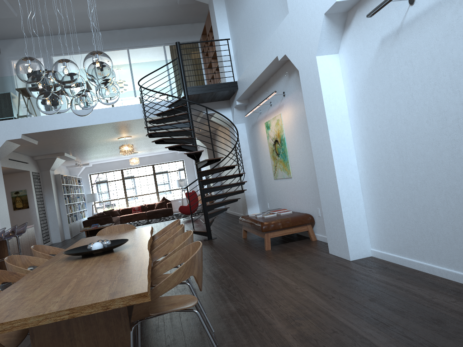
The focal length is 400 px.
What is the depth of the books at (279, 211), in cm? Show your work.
Endpoints: (270, 213), (288, 210)
Real size ≈ 35.3 cm
Size in pixels = √((288 − 270)² + (213 − 210)²) = 18 px
Distance = focal length × real size ÷ size in pixels = 400 × 35.3 ÷ 18 = 784.4 cm
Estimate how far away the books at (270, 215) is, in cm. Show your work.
Endpoints: (262, 216), (276, 214)
Real size ≈ 26.0 cm
Size in pixels = √((276 − 262)² + (216 − 214)²) = 14 px
Distance = focal length × real size ÷ size in pixels = 400 × 26.0 ÷ 14 = 742.9 cm
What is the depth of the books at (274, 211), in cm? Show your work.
Endpoints: (267, 211), (283, 209)
Real size ≈ 32.8 cm
Size in pixels = √((283 − 267)² + (211 − 209)²) = 16 px
Distance = focal length × real size ÷ size in pixels = 400 × 32.8 ÷ 16 = 820.0 cm
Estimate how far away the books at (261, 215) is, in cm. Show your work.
Endpoints: (255, 216), (268, 213)
Real size ≈ 25.8 cm
Size in pixels = √((268 − 255)² + (216 − 213)²) = 13 px
Distance = focal length × real size ÷ size in pixels = 400 × 25.8 ÷ 13 = 793.8 cm
